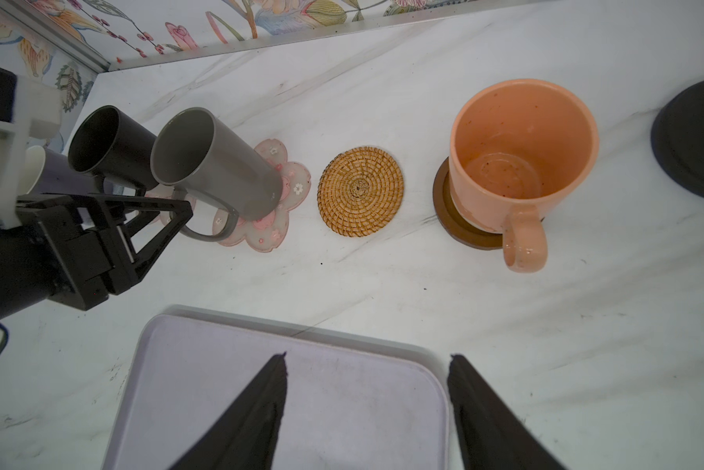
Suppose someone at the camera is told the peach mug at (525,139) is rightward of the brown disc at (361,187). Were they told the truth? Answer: yes
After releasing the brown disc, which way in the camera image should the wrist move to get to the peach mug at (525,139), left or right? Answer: right
